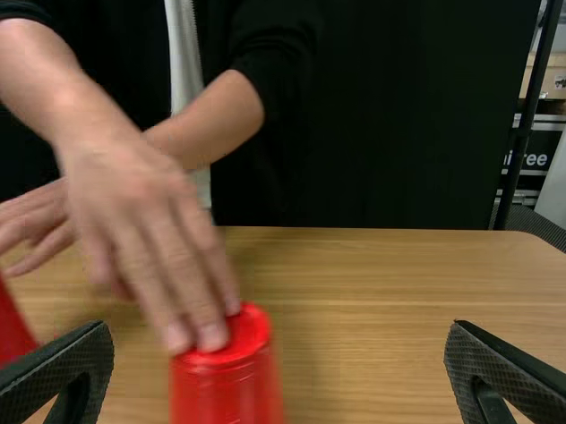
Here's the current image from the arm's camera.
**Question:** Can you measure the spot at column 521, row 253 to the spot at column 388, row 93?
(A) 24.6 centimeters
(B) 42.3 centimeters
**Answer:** (B) 42.3 centimeters

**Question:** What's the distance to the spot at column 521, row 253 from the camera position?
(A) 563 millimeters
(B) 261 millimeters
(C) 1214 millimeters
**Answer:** (A) 563 millimeters

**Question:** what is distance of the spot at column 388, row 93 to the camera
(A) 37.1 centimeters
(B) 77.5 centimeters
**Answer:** (B) 77.5 centimeters

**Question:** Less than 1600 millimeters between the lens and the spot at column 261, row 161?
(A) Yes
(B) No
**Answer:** (A) Yes

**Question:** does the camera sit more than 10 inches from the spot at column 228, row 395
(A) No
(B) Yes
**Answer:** (A) No

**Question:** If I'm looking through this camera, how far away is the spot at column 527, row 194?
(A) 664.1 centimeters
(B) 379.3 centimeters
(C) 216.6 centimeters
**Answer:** (C) 216.6 centimeters

